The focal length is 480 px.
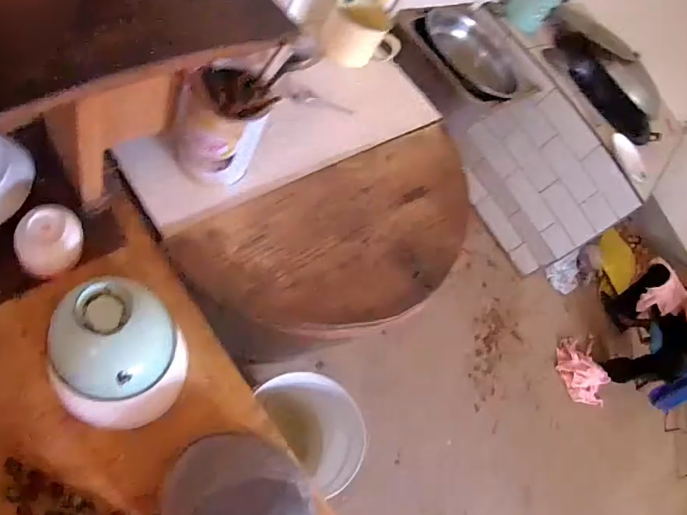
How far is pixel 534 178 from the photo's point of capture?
157.9 centimetres

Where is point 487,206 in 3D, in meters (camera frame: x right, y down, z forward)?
(0.565, -0.194, 1.803)

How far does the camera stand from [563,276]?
1911mm

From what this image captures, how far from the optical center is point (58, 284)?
574mm

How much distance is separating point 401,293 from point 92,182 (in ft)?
1.740

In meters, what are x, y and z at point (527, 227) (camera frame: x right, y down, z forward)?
(0.705, -0.112, 1.729)

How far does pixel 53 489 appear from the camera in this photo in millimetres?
451

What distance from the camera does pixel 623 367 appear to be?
1.839 m

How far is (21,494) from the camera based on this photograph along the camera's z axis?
427 mm

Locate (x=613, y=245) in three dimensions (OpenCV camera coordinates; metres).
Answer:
(1.448, -0.053, 2.259)

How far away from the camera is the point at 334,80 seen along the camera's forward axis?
0.944m

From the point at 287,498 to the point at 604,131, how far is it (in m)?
1.428

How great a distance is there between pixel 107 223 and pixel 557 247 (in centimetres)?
155.1

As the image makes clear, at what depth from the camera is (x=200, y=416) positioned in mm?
571

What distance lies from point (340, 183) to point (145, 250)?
36.9cm

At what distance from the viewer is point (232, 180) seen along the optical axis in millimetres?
730
